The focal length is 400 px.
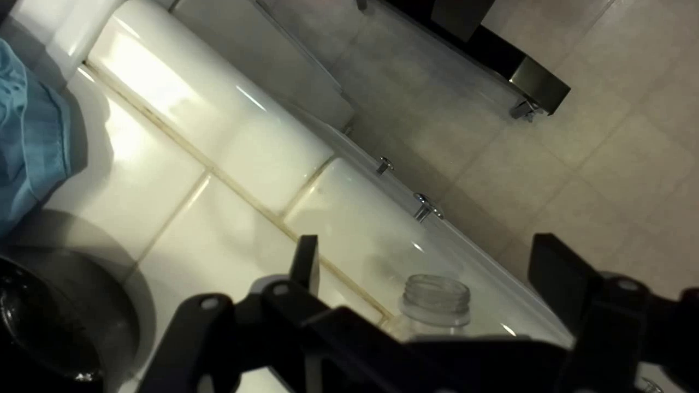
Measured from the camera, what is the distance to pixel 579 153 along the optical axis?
3.486 ft

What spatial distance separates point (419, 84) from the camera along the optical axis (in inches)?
43.22

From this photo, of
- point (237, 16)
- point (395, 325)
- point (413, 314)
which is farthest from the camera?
point (237, 16)

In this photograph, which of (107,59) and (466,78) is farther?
(466,78)

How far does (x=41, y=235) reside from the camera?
0.675 ft

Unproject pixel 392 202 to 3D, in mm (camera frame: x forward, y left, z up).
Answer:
(197, -20, -2)

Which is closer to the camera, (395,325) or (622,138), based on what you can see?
(395,325)

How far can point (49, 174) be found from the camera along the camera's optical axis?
0.182 metres

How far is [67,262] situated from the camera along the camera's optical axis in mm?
178

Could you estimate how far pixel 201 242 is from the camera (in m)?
0.199

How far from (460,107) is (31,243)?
1032 millimetres

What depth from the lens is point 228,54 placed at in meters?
0.296

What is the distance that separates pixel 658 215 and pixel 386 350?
49.71 inches

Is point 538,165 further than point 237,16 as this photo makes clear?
Yes

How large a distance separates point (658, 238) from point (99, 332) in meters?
1.290

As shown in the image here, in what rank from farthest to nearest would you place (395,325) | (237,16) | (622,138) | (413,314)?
(622,138)
(237,16)
(395,325)
(413,314)

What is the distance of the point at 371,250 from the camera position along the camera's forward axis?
192mm

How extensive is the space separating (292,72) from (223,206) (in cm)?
29.2

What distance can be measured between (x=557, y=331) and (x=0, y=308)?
28.3 cm

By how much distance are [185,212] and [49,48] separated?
103 millimetres

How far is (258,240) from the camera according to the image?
19.6 cm

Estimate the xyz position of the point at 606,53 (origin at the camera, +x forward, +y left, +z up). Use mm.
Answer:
(1030, -653, 375)

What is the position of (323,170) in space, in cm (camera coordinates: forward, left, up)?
(19.2, 1.4, 1.4)
